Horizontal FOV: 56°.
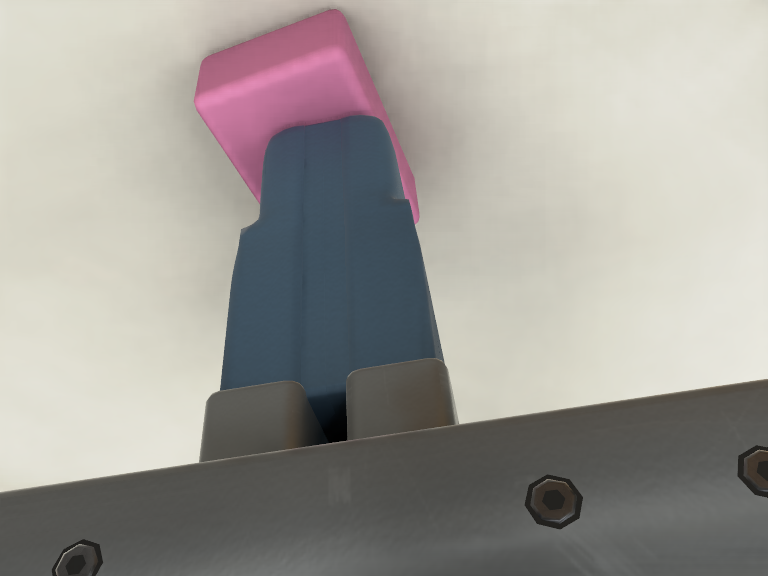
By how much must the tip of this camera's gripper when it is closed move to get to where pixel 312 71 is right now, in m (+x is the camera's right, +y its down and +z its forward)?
(-0.004, -0.018, -0.021)

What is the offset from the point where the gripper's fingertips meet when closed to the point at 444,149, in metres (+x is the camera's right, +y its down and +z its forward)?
(0.018, -0.012, 0.009)

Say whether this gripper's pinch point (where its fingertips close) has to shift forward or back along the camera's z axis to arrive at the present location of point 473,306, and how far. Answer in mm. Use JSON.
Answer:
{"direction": "forward", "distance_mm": 46}

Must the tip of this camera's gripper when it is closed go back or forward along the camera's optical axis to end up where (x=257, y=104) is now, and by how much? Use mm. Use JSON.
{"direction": "back", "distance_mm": 17}

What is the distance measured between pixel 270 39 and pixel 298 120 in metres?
0.014

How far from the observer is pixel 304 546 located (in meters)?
0.063

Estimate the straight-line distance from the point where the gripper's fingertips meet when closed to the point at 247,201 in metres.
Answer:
0.027

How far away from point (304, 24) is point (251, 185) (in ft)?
0.093

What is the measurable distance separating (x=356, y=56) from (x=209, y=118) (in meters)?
0.025

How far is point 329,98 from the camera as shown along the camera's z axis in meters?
0.113

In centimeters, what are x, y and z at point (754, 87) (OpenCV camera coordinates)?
(6.8, -3.7, 13.3)

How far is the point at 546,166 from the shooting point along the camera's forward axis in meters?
0.144

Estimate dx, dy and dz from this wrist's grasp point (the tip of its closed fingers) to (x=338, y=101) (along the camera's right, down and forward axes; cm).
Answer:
(-0.1, -1.4, -1.7)

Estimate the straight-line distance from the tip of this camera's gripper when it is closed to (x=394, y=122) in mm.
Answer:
18

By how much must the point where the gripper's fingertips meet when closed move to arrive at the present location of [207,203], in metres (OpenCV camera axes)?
(-0.029, -0.002, 0.015)

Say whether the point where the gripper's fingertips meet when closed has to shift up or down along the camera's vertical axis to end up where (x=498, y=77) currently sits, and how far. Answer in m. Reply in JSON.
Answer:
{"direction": "up", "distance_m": 0.022}

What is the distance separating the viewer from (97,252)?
6.07 inches

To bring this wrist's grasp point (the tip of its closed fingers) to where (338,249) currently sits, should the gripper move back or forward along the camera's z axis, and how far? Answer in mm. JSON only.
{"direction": "back", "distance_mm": 34}

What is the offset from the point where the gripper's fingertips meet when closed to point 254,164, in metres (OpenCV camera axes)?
(-0.015, -0.006, -0.009)

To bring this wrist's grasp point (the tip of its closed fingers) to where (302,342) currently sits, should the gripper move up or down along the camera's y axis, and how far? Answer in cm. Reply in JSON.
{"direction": "down", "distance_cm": 2.2}
